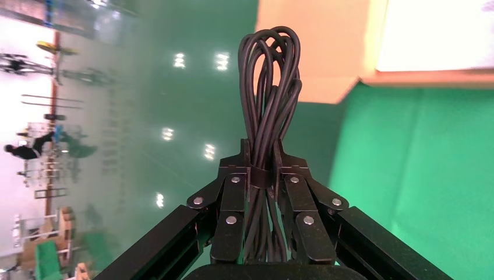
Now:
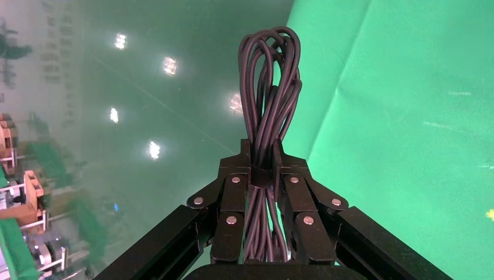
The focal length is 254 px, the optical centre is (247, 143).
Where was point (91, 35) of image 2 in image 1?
[149, 138]
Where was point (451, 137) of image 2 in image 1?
out of view
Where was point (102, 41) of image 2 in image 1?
[158, 143]
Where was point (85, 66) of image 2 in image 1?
[140, 162]
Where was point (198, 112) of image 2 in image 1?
hidden
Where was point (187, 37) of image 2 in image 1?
hidden
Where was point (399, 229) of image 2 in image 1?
out of view
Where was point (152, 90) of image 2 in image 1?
hidden
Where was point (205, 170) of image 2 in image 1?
out of view
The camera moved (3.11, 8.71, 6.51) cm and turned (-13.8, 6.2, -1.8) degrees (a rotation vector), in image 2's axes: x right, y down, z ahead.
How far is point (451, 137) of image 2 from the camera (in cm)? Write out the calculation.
Same point in image 1: out of view, so can't triangulate
Depth by eye: about 30.5 cm
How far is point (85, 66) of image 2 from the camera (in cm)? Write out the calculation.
Same point in image 1: (140, 162)
Lens distortion: small
Without the rotation = (140, 162) rotated by (13.8, -6.2, 1.8) degrees = (105, 96)
Parallax in y = 96 - 66 = 30 px
Pixels from centre = 96 - 143 = -47 px
Depth = (focal length * move down - pixels from centre * move ahead) / parallax = (254 * 8.71 - (-47) * 6.51) / 30 = (2212.34 - (-305.97)) / 30 = 2518.31 / 30 = 83.9 cm
